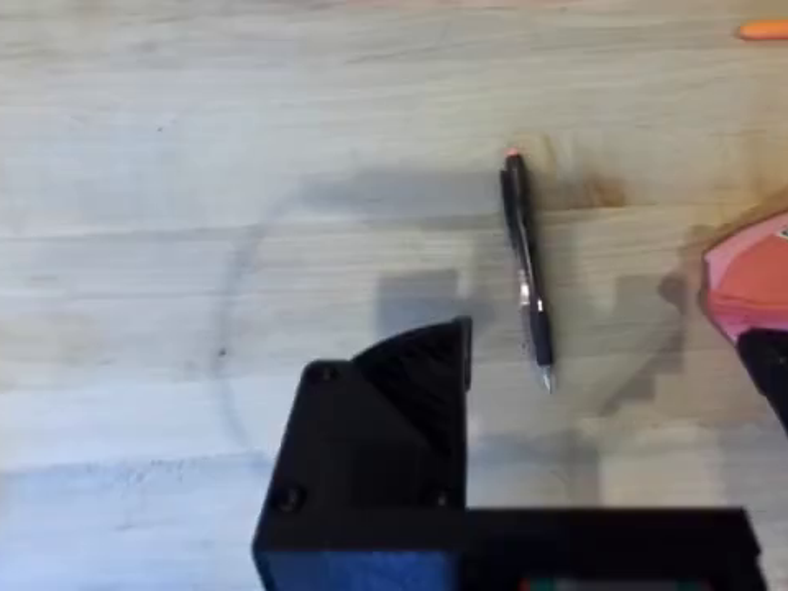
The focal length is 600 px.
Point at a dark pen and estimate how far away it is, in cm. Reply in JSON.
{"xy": [516, 187], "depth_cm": 35.1}
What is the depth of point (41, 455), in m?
0.36
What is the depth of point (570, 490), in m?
0.38
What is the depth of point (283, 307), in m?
0.36
